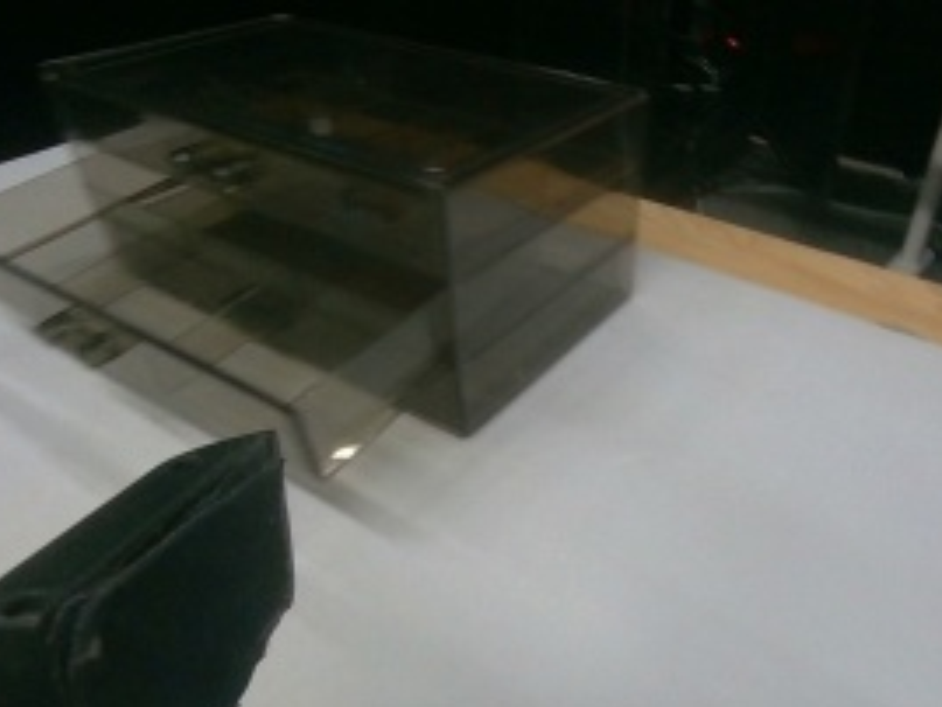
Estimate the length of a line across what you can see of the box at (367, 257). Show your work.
Physical size ≈ 27.5 cm
Endpoints: (10, 186), (615, 307)
Size in pixels = sqrt((615 - 10)^2 + (307 - 186)^2) = 617 px
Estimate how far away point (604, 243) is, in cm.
34.0
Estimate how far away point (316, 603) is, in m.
0.243
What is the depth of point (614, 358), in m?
0.346
